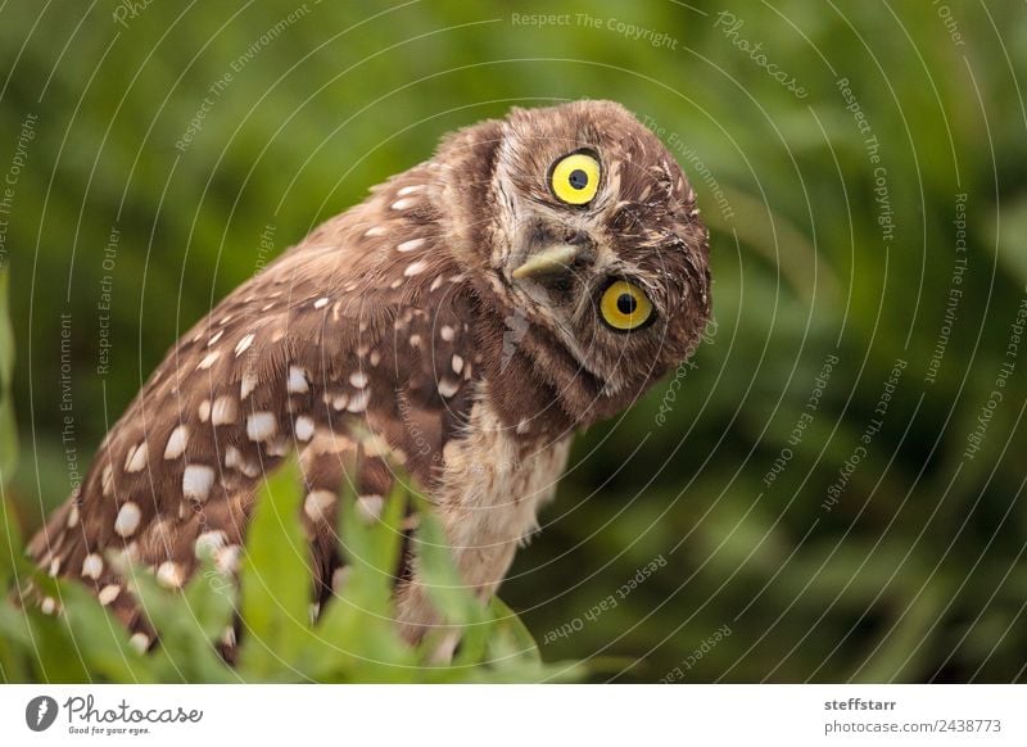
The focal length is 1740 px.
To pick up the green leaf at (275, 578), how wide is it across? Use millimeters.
Around 14 mm
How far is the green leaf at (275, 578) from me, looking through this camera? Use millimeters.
Around 358 mm
